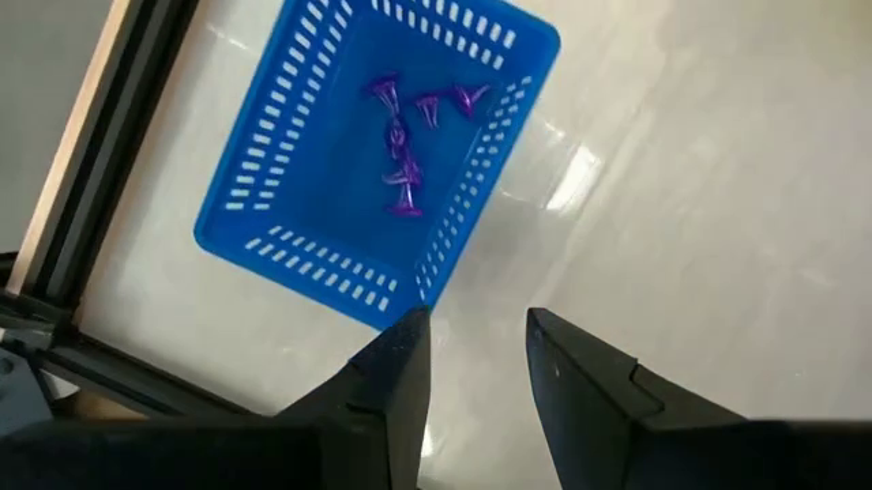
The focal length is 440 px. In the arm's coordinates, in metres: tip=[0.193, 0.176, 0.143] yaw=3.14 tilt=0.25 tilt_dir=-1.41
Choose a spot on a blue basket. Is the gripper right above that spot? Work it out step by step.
Blue basket: at (273, 217)
Spot straight below the gripper: (469, 255)
Error right in the image ≈ -0.108 m
Error up in the image ≈ 0.024 m
Image right, in the arm's axes = (cos(yaw), sin(yaw)) = (cos(3.14), sin(3.14)) = (-1.000, 0.002)
Image up, in the arm's axes = (-sin(yaw), cos(yaw)) = (-0.002, -1.000)
Move = error right × image right + error up × image up = -0.108 × (-1.000, 0.002) + 0.024 × (-0.002, -1.000) = (0.108, -0.024) m
Target = tip + move = (0.193, 0.176) + (0.108, -0.024) = (0.301, 0.152) m
Distance to move = √(0.108² + (-0.024)²) = 0.111 m
Lined up (within 0.02 m)? 0.111 ≥ 0.02, so no
